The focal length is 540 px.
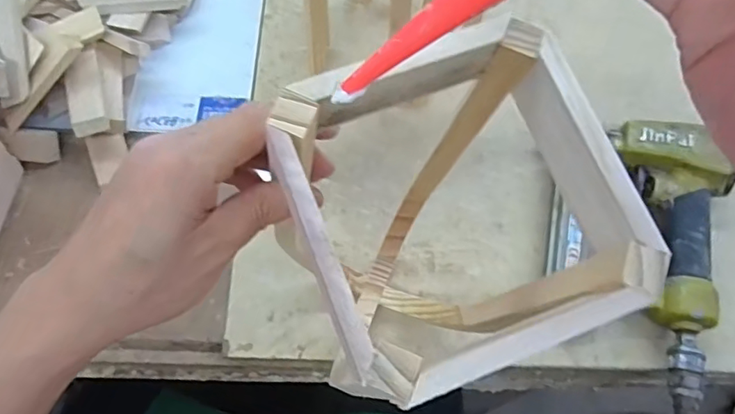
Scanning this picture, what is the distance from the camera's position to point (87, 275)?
0.676ft

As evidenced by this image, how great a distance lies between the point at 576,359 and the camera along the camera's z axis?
0.423m

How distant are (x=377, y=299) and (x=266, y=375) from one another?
119mm

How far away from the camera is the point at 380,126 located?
0.514m

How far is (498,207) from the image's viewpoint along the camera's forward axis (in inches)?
19.07

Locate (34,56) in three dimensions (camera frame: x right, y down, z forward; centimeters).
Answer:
(-28.3, -12.8, 44.7)

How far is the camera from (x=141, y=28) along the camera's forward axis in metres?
0.518

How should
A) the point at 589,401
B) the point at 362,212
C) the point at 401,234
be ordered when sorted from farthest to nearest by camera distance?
the point at 589,401
the point at 362,212
the point at 401,234

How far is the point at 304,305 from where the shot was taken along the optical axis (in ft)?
1.417

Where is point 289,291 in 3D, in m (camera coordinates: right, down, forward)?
(-0.063, 0.068, 0.436)

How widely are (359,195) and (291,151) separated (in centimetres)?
28.1

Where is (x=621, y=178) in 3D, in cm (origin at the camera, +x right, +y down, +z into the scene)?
(9.5, -1.1, 20.8)

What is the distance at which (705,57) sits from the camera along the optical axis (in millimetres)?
153

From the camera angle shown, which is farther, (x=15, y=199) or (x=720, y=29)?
(x=15, y=199)

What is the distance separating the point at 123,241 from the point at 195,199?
3.1 centimetres

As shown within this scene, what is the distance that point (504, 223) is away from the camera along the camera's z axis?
47.5 cm

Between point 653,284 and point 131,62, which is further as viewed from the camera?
point 131,62

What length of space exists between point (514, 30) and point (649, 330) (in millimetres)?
309

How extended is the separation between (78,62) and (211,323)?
0.836ft

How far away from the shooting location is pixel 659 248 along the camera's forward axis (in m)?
0.203

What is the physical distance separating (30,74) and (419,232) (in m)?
0.358

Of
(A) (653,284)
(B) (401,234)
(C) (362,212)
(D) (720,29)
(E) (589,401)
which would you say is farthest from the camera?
(E) (589,401)

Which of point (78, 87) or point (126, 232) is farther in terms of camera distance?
point (78, 87)
